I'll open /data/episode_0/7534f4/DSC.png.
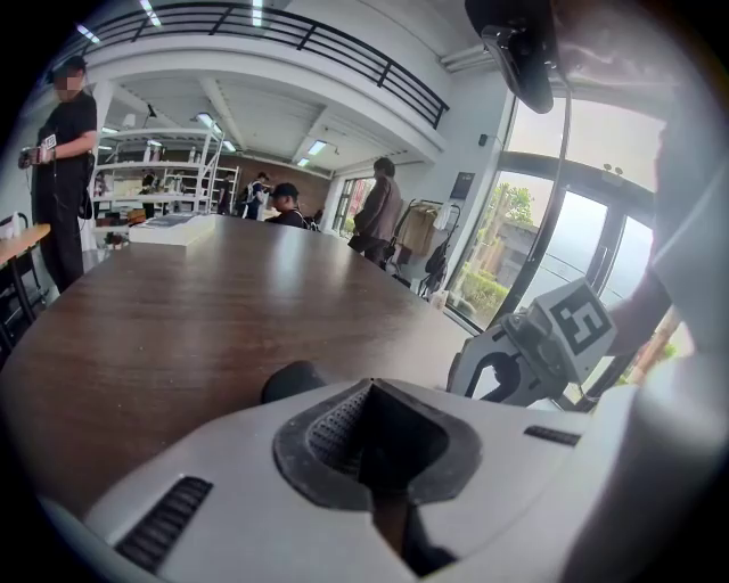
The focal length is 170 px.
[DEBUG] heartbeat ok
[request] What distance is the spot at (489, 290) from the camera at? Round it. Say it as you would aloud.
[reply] two hundred twenty-four centimetres
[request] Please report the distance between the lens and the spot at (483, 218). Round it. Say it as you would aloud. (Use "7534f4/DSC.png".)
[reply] two hundred sixteen centimetres
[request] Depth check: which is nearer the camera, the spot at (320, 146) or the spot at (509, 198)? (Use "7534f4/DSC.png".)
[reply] the spot at (509, 198)
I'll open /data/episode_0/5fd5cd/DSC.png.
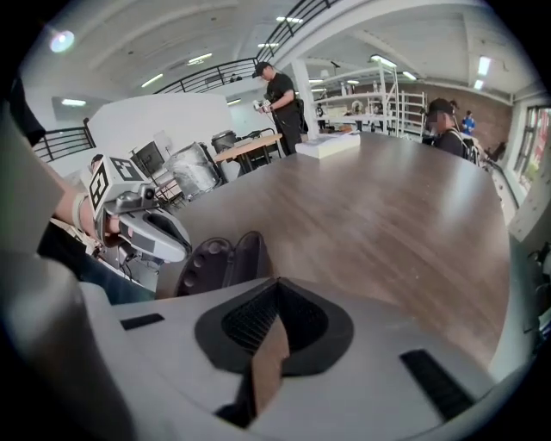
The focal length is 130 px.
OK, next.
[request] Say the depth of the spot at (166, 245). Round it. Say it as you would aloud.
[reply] twelve centimetres
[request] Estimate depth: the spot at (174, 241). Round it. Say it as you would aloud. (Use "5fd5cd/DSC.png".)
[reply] thirteen centimetres
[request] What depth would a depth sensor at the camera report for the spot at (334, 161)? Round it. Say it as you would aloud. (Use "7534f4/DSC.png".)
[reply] four hundred forty-eight centimetres
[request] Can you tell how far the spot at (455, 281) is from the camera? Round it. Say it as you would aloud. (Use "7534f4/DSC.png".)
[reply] two hundred sixty-six centimetres
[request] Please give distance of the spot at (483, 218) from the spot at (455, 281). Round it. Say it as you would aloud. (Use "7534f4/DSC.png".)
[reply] one hundred ten centimetres
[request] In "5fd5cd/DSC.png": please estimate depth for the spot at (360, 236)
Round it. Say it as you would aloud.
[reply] twenty centimetres
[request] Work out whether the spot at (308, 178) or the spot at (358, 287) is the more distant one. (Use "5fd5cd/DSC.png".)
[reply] the spot at (308, 178)
